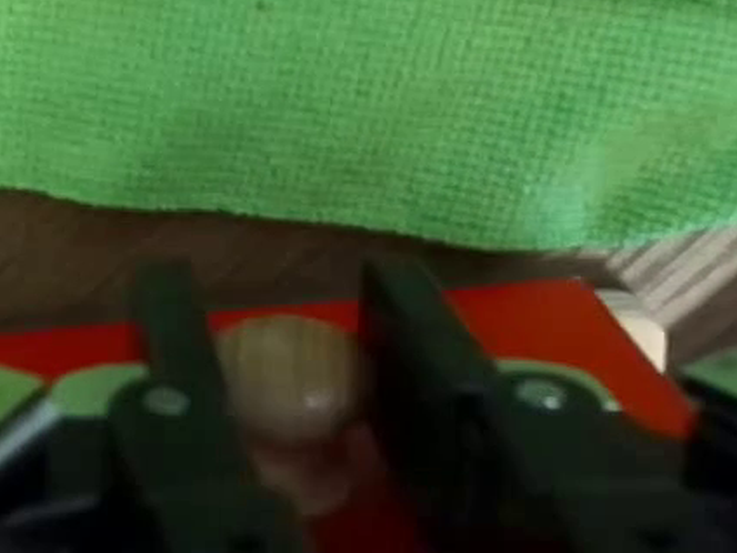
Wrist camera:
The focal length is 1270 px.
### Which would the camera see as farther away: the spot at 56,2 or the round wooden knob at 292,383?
Of the spot at 56,2 and the round wooden knob at 292,383, the one farther from the camera is the spot at 56,2.

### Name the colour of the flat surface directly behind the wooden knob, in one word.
Red

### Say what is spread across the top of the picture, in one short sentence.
It is a piece of woven cloth.

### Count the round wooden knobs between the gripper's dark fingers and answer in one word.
One

